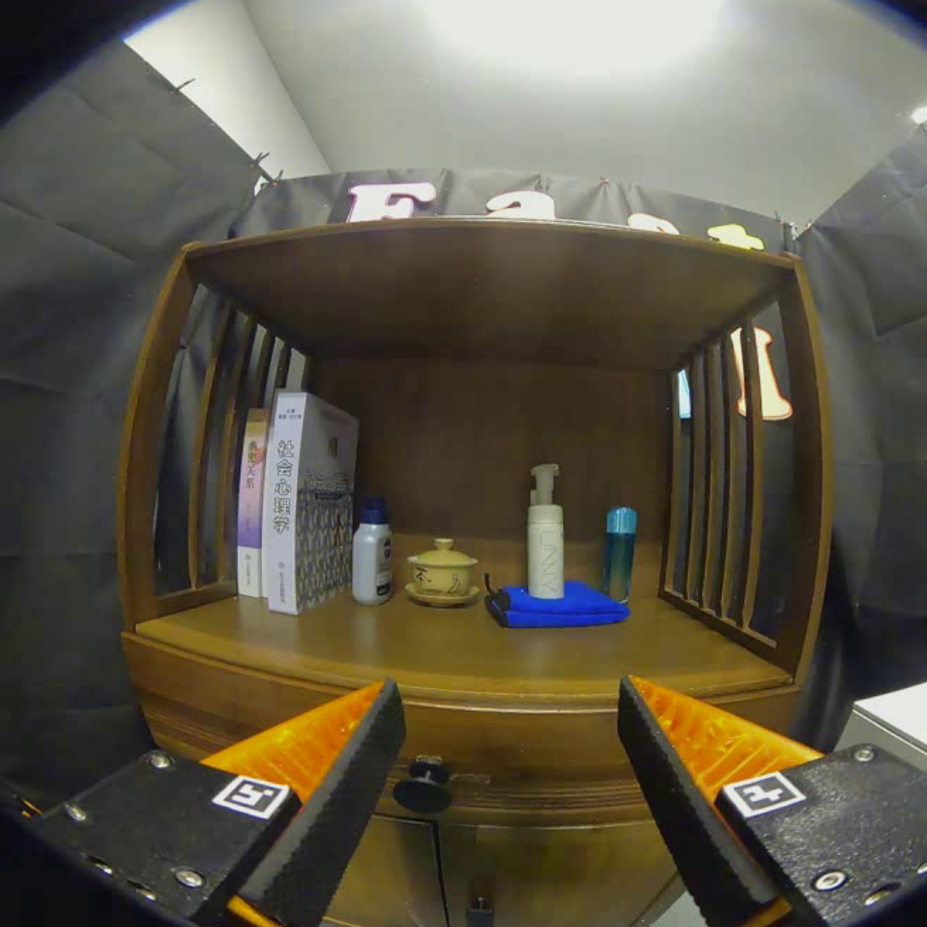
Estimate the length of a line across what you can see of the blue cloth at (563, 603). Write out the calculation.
Physical span ≈ 13.5 cm
Opposite edges: (493, 606), (619, 602)
Span in pixels = √((619 - 493)² + (606 - 602)²) = 126 px
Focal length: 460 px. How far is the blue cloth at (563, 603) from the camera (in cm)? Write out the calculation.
Depth = focal length · physical span / span in pixels = 460 · 13.5 / 126 = 49.3 cm
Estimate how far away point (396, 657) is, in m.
0.335
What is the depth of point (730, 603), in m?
0.464
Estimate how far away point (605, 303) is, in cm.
46.8
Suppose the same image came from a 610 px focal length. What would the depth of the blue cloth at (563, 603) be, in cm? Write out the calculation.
Depth = focal length · physical span / span in pixels = 610 · 13.5 / 126 = 65.4 cm
